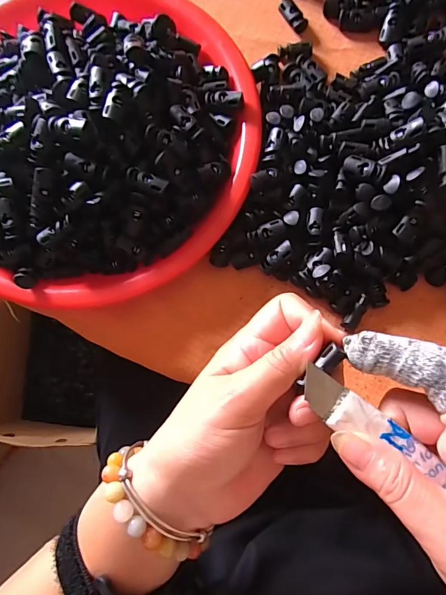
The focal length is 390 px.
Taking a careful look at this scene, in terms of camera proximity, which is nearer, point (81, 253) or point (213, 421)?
point (213, 421)

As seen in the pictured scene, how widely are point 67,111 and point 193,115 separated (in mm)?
82

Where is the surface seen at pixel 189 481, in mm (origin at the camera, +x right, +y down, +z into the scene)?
(-16, 87, 178)

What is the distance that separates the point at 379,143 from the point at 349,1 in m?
0.145

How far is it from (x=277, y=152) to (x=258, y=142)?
1.7 centimetres

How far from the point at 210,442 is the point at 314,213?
0.574ft

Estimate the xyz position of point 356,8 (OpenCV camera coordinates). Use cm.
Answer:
(10.6, -22.8, 31.7)

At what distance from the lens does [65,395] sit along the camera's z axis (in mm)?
741

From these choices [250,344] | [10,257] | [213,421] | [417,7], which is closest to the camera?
[213,421]

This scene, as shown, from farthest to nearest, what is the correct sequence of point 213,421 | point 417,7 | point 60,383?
point 60,383
point 417,7
point 213,421

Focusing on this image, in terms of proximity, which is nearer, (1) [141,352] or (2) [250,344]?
(2) [250,344]

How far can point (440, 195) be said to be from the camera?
9.94 inches

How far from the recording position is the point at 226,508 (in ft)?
0.627

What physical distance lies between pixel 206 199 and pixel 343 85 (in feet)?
0.472

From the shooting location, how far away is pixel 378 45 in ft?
1.047

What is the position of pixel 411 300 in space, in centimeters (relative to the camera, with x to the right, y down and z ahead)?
(13.4, 0.3, 27.3)

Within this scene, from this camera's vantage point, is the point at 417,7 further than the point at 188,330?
Yes

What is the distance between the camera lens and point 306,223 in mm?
275

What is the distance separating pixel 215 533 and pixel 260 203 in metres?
0.253

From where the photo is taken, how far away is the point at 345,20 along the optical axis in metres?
0.319

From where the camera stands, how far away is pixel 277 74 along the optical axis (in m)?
0.313

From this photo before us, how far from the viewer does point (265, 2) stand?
0.335 m

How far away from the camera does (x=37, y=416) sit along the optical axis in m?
0.732
